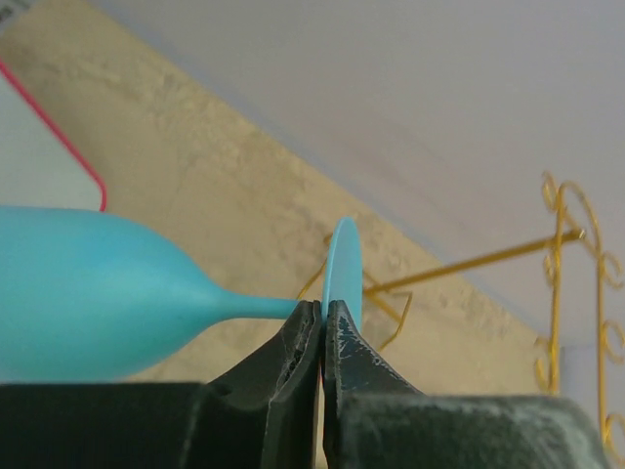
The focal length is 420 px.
Q1. Camera-to-spot at pixel <133, 211> range (centimetres)? Use a full sentence.
A1. The estimated depth of the spot at pixel <133, 211> from the camera is 47.9cm.

Q2. Between the spot at pixel <495, 290> and the spot at pixel <16, 43>, what's closest to the camera? Use a full sentence.
A2. Of the spot at pixel <495, 290> and the spot at pixel <16, 43>, the shallower in depth is the spot at pixel <16, 43>.

Q3. Does the camera see the spot at pixel <232, 25> from a shorter distance than the spot at pixel <515, 45>? (yes/no)
A3. no

Q4. Depth to the spot at pixel <540, 115>, please. I need it in centimetres. Use a full sentence.
A4. In camera coordinates, the spot at pixel <540, 115> has a depth of 46.9cm.

